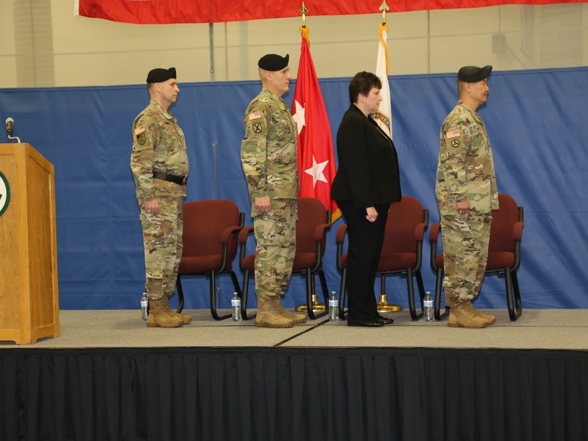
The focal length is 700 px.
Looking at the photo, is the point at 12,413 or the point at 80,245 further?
the point at 80,245

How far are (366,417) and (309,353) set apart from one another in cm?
41

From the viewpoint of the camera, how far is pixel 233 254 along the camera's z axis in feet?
17.6

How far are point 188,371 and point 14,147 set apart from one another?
1590mm

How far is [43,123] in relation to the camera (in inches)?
242

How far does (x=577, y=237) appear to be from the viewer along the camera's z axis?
552cm

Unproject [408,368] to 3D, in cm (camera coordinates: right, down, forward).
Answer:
(55, 71, 336)

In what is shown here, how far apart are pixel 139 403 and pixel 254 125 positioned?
1.87 metres

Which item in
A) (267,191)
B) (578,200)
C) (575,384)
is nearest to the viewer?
(575,384)

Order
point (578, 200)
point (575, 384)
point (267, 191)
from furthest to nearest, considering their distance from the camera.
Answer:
point (578, 200) > point (267, 191) > point (575, 384)

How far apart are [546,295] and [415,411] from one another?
267 cm

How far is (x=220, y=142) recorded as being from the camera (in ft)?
19.6

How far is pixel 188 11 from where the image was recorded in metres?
5.97

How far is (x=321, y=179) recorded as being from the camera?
571cm

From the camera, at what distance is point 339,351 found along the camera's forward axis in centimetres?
344

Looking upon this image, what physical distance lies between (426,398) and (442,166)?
1735 millimetres

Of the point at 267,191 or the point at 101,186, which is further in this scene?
the point at 101,186

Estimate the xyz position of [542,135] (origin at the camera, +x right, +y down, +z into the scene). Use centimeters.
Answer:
(197, -67, 556)

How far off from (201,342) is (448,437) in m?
1.44

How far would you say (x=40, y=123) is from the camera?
6.14 metres

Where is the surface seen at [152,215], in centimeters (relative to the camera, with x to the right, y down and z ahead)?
(-93, -3, 458)

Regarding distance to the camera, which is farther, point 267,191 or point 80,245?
point 80,245

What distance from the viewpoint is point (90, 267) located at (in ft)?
20.1
